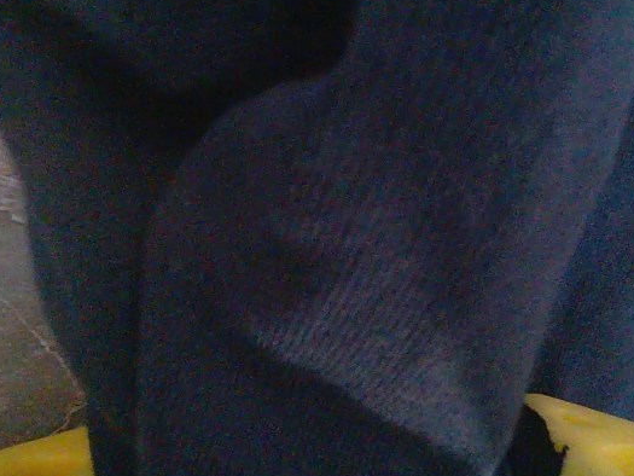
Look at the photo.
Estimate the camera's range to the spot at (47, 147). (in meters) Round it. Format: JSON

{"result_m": 0.07}

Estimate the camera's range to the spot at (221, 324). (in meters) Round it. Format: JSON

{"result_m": 0.07}

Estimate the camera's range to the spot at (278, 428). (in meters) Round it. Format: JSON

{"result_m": 0.07}

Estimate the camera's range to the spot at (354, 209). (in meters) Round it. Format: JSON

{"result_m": 0.06}

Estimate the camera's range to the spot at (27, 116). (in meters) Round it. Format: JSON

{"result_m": 0.07}

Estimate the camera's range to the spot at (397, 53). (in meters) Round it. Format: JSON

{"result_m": 0.06}

